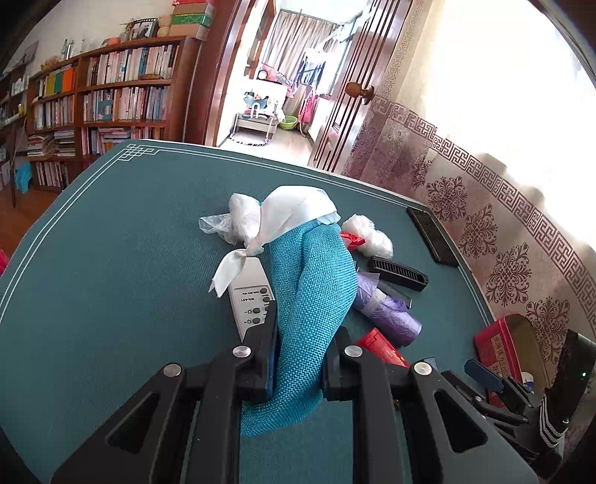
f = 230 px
the desk located at (x=112, y=261) → the teal pouch located at (x=313, y=298) length: 22.0 centimeters.
real distance point (x=237, y=164) to point (x=280, y=404): 39.8 centimeters.
the teal pouch located at (x=313, y=298) distance to camera: 9.4 centimeters.
nearer item, the desk located at (x=112, y=261) vs point (x=155, y=123): The desk located at (x=112, y=261).
point (x=134, y=272) camera depth: 18.8 centimeters.
depth of point (x=196, y=82): 99.5 centimeters.
camera range to point (x=185, y=101): 103.3 centimeters.
distance from camera to point (x=288, y=148): 313.0 centimeters.
